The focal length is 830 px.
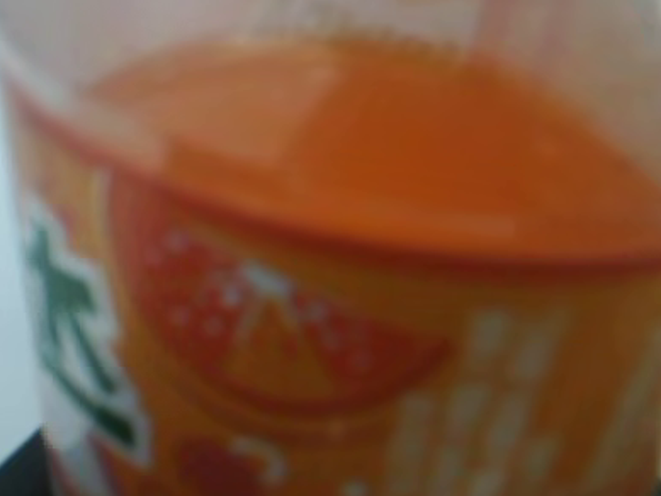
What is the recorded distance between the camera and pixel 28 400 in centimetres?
25.3

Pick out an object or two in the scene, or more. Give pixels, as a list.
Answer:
- label (400,454)

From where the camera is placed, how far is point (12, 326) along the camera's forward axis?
0.897ft

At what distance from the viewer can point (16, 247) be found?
0.980ft

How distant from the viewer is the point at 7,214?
313 millimetres

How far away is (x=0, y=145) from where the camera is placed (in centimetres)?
34.0
